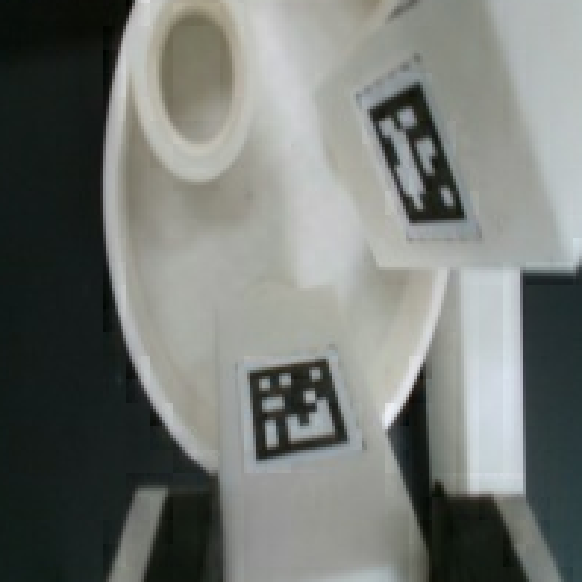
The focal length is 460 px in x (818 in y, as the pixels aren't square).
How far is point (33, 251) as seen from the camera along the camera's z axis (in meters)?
0.15

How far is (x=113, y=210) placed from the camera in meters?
0.12

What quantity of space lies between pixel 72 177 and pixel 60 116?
0.037 ft

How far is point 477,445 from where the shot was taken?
0.15 meters

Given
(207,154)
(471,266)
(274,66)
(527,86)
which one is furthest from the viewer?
(274,66)

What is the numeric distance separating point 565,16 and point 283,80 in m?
0.09

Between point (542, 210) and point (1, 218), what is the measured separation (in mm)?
151

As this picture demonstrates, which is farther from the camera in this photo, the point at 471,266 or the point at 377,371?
the point at 377,371

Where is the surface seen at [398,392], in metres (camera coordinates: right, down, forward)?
(0.033, 0.018, 0.143)

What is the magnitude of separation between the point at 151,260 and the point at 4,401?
5.7 cm

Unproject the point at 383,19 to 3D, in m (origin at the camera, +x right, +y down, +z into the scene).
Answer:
(0.022, -0.037, 0.112)

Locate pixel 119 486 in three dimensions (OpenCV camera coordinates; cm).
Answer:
(-6.0, 3.8, 16.3)

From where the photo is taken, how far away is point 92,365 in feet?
0.52

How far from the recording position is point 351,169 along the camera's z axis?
12.8 cm

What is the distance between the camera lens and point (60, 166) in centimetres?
14.9

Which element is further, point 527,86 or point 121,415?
point 121,415

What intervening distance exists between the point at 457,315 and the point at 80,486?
13.0 cm

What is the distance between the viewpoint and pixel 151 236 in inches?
5.72

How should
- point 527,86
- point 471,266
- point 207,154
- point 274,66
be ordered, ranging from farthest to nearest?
point 274,66 > point 207,154 > point 471,266 > point 527,86

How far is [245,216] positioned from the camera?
151 mm

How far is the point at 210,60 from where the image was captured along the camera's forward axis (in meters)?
0.15

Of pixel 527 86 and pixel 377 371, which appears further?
pixel 377 371

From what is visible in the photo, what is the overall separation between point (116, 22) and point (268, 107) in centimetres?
5.0
